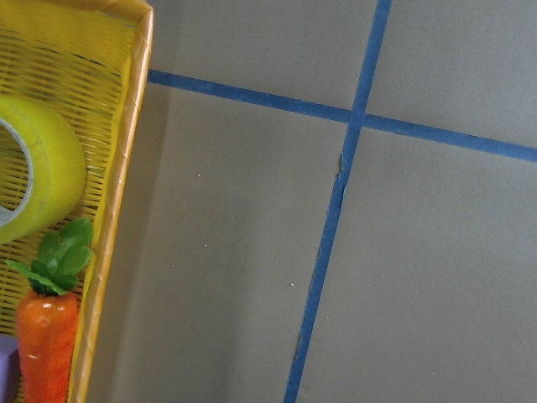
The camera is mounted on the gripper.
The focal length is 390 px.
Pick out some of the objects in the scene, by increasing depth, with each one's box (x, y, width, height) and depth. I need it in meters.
yellow tape roll: [0, 95, 86, 149], 0.273 m
orange toy carrot: [7, 218, 85, 185], 0.286 m
yellow woven basket: [0, 0, 153, 403], 0.296 m
purple plastic object: [0, 334, 20, 69], 0.306 m

